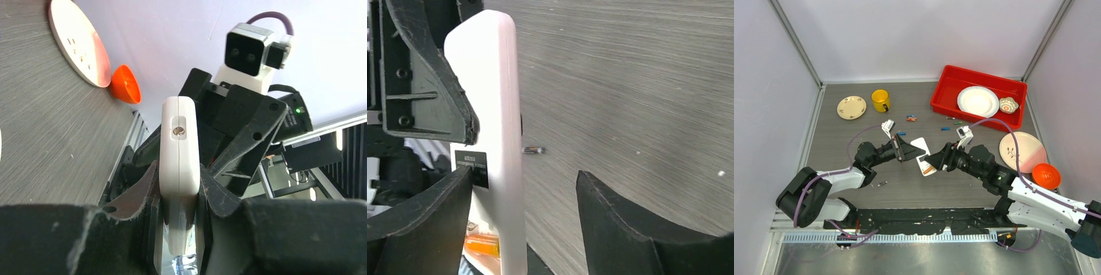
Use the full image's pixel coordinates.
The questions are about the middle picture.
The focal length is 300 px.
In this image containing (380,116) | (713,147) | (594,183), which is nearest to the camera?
(594,183)

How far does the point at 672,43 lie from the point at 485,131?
27.7cm

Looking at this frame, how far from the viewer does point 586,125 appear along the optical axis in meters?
0.381

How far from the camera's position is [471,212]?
0.497 ft

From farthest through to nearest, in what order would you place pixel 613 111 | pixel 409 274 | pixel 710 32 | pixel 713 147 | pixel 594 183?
pixel 613 111
pixel 710 32
pixel 713 147
pixel 594 183
pixel 409 274

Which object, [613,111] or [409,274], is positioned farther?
[613,111]

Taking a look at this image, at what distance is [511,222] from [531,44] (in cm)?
41.5

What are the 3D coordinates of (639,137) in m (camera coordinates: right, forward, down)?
(0.096, 0.329, 0.000)

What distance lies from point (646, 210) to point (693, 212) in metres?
0.211

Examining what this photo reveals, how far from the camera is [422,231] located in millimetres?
79

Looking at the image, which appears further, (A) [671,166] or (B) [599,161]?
(B) [599,161]

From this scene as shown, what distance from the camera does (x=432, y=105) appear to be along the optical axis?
0.155 m

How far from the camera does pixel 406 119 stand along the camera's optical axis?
0.169m

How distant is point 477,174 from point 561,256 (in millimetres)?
246

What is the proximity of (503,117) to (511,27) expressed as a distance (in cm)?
4.0

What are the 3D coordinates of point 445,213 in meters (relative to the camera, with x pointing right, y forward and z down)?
(-0.037, 0.100, 0.026)

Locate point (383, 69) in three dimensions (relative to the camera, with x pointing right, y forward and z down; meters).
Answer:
(-0.096, 0.164, -0.039)

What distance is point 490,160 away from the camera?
135mm

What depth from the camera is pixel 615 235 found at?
8.6 centimetres

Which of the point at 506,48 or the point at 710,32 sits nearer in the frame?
the point at 506,48

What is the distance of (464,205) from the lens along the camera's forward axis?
129 mm

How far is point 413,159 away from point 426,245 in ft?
1.310

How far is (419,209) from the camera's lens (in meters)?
0.088
